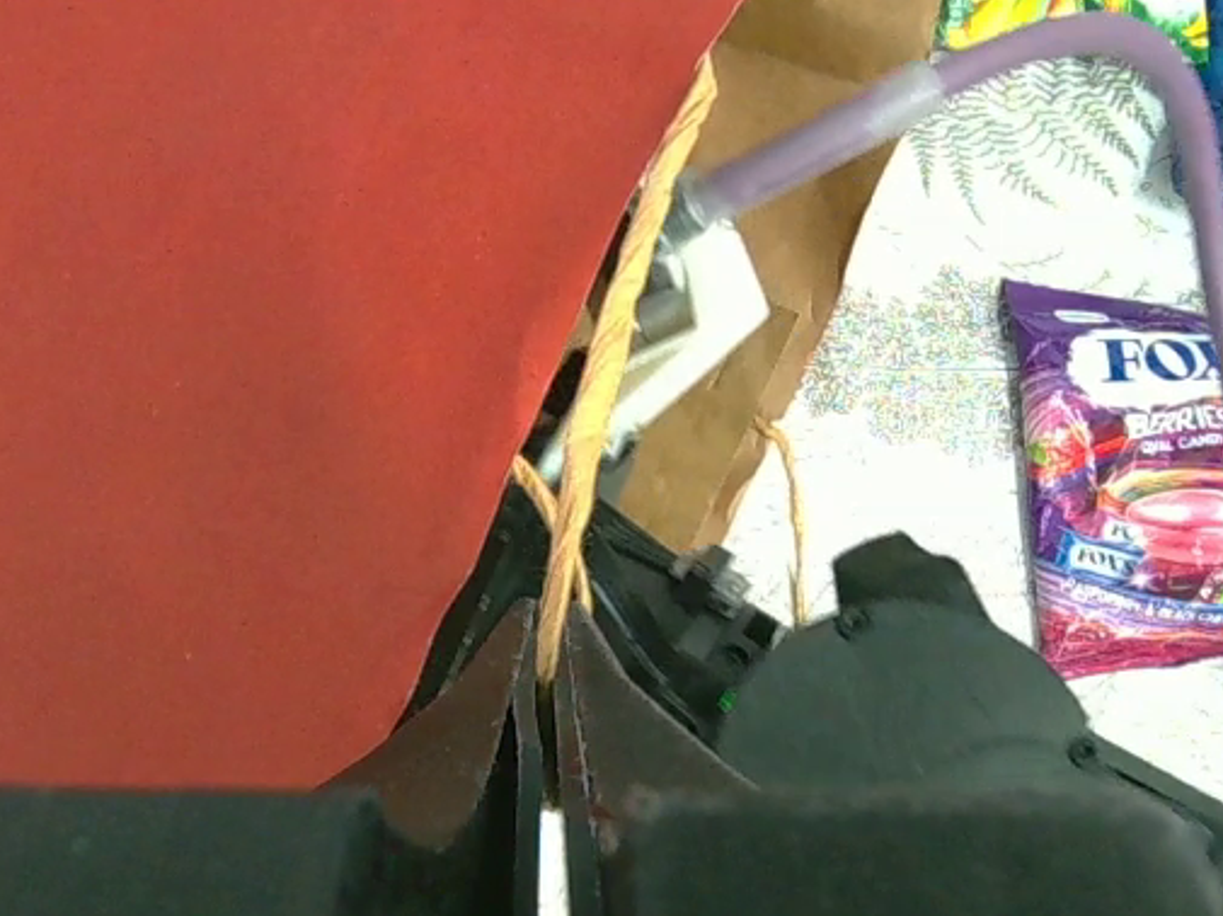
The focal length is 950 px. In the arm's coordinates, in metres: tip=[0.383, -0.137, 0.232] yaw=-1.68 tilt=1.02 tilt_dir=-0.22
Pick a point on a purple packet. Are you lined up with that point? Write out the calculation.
Purple packet: pixel (1151, 548)
Going straight down, the gripper lands at: (452, 626)
Gap right in the picture: about 0.289 m
Gap up in the picture: about 0.032 m
Picture right, in the arm's axes = (cos(yaw), sin(yaw)) = (cos(-1.68), sin(-1.68)) = (-0.109, -0.994)
Picture up, in the arm's axes = (-sin(yaw), cos(yaw)) = (0.994, -0.109)
Move = gap right * picture right + gap up * picture up = 0.289 * (-0.109, -0.994) + 0.032 * (0.994, -0.109) = (0.000, -0.291) m
New position = tip + move = (0.383, -0.137) + (0.000, -0.291) = (0.383, -0.428) m
Length of the move = sqrt(0.000^2 + (-0.291)^2) = 0.291 m
Lined up (within 0.02 m)? 0.291 >= 0.02, so no
